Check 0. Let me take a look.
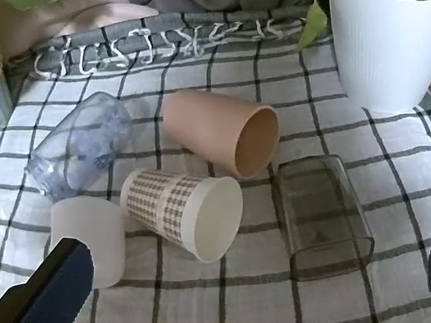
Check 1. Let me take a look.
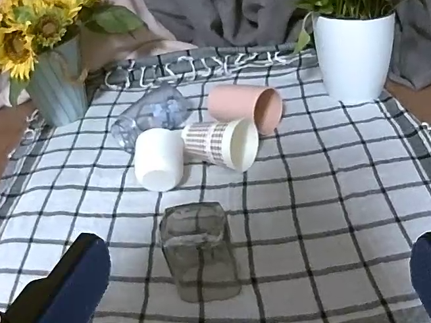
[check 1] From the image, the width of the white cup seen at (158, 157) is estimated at 6.6 centimetres.
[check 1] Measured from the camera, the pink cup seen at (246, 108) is 59.1 centimetres away.
